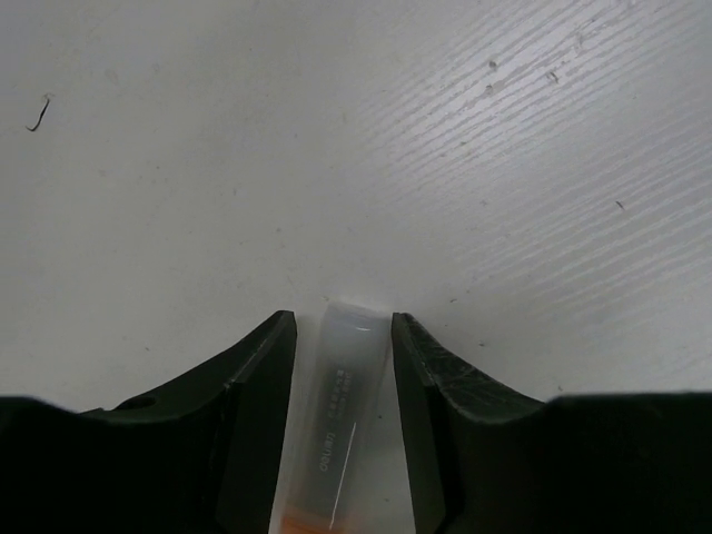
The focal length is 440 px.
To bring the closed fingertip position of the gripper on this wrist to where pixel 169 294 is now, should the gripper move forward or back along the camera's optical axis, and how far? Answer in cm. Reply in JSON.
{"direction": "forward", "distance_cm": 2.2}

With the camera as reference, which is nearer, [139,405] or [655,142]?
[139,405]

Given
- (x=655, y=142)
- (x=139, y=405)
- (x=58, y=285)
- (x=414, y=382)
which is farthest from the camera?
(x=58, y=285)

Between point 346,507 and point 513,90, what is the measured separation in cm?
15.0

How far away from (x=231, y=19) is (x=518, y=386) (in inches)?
6.35

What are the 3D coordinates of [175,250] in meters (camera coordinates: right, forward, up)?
(-0.072, 0.169, 0.009)

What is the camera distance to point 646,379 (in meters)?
0.131

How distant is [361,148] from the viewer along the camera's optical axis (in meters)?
0.147

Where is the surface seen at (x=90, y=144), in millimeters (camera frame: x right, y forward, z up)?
(-109, 175, 52)

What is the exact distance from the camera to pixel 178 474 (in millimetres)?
57

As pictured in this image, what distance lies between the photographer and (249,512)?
9.1 centimetres

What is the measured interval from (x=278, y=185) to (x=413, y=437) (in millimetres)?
98

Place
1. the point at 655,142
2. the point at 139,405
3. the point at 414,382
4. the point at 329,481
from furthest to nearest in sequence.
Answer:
the point at 329,481
the point at 655,142
the point at 414,382
the point at 139,405

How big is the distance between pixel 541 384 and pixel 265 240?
106mm

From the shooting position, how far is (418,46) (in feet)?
0.457

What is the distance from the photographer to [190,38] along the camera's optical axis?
0.159 meters

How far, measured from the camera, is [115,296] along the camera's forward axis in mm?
178

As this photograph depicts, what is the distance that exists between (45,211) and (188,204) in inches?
2.81

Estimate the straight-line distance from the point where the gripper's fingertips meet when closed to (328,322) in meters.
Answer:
0.007

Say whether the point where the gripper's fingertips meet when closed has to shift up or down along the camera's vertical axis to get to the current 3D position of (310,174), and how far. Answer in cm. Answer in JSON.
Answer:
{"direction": "up", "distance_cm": 5.1}

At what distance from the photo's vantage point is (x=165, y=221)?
0.554 ft

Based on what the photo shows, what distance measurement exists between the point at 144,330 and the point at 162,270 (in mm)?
27

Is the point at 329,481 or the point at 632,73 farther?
the point at 329,481

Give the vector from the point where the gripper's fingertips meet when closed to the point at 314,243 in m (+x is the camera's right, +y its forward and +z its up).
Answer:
(-0.010, 0.004, 0.027)

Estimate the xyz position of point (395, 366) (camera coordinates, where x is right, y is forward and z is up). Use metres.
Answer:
(0.011, 0.137, -0.029)

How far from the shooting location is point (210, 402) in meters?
0.074

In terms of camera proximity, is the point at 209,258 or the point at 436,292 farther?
the point at 209,258
